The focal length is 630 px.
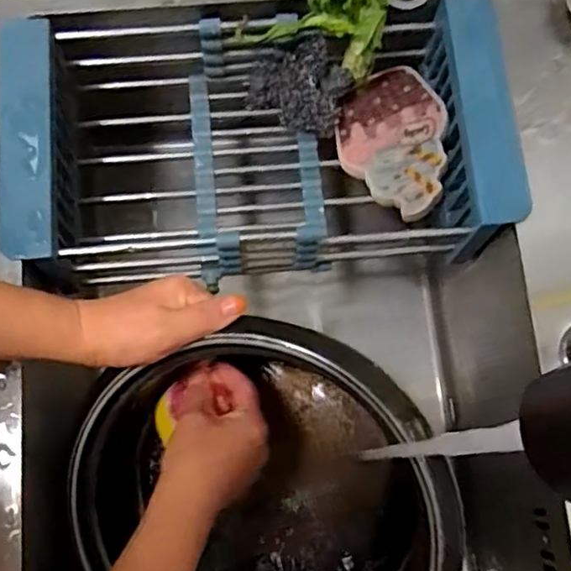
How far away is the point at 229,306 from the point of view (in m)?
0.409

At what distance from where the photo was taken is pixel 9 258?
0.435 m

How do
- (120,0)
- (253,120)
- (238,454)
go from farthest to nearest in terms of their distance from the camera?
1. (253,120)
2. (120,0)
3. (238,454)

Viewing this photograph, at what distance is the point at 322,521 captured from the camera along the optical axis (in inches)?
20.28

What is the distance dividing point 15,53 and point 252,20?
0.603 ft

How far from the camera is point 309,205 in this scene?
21.39 inches

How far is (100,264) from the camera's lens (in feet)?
1.592

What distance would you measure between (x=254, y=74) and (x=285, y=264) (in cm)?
17.9

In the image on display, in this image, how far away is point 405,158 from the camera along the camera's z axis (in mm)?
527

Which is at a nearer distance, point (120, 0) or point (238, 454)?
point (238, 454)

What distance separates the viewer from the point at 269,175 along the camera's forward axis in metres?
0.552

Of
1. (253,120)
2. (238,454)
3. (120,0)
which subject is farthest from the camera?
(253,120)

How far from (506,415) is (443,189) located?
20.1 centimetres

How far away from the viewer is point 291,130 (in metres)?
0.554

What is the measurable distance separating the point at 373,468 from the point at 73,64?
421 mm

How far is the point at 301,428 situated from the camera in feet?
1.779

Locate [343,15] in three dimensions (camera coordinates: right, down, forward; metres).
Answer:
(0.043, -0.204, 0.505)

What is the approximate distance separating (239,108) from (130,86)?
0.101 meters

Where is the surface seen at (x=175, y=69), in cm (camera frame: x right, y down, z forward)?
(-9.7, -18.4, 55.8)

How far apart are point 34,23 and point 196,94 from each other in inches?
5.55

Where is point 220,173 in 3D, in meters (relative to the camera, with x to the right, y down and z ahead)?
(-0.057, -0.095, 0.552)

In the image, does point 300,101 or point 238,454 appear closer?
point 238,454
